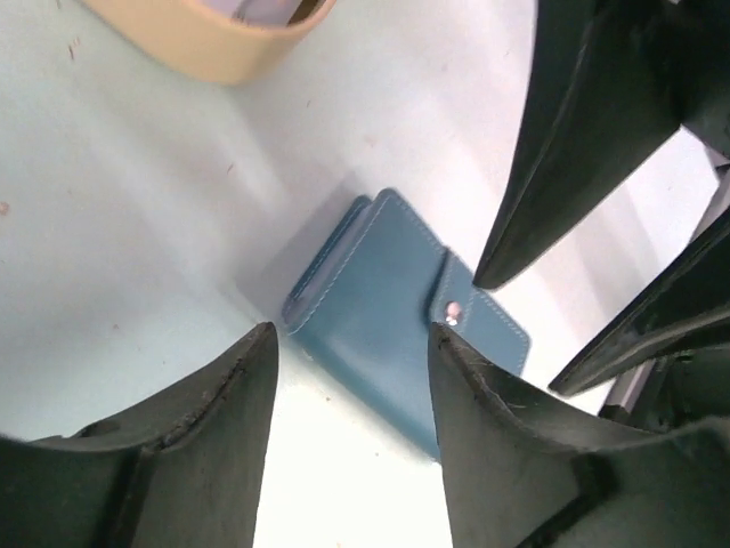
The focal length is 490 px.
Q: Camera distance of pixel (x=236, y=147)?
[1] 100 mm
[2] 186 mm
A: [2]
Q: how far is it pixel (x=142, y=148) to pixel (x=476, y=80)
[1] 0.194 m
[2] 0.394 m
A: [1]
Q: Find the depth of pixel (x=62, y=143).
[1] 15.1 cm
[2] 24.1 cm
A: [1]
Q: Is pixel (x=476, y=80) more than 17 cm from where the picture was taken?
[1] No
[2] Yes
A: [2]
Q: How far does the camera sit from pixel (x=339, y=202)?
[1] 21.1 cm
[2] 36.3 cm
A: [1]
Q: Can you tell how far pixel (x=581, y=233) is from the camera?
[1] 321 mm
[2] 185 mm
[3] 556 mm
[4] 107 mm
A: [1]
